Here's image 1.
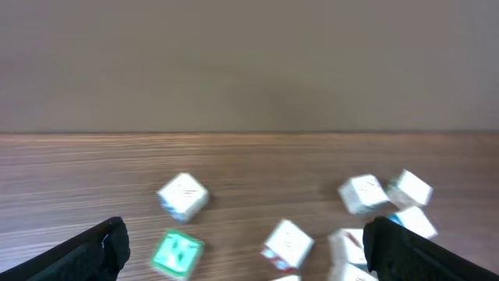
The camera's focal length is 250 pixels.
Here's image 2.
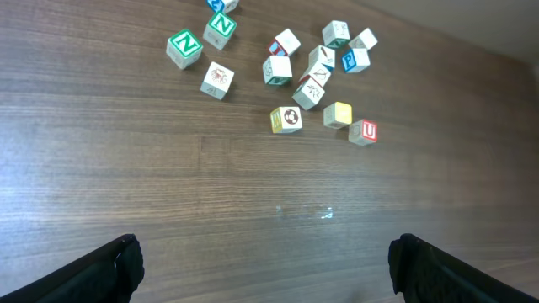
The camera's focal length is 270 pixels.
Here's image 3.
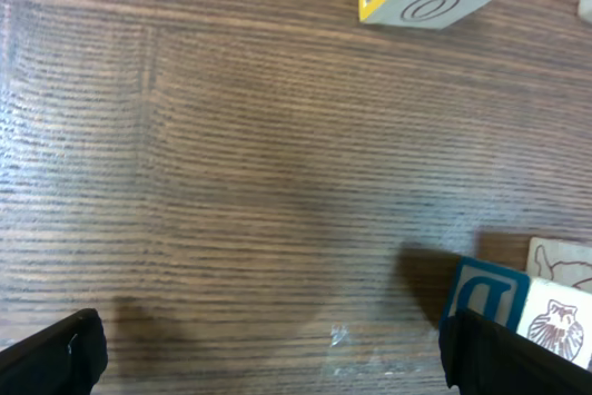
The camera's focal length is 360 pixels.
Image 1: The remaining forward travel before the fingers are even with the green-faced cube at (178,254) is seven centimetres.
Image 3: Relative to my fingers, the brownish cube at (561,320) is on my right.
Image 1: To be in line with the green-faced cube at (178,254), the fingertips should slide six centimetres to the left.
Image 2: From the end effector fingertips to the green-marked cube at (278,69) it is thirty-one centimetres.
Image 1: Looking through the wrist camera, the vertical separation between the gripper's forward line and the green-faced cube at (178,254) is ten centimetres down.
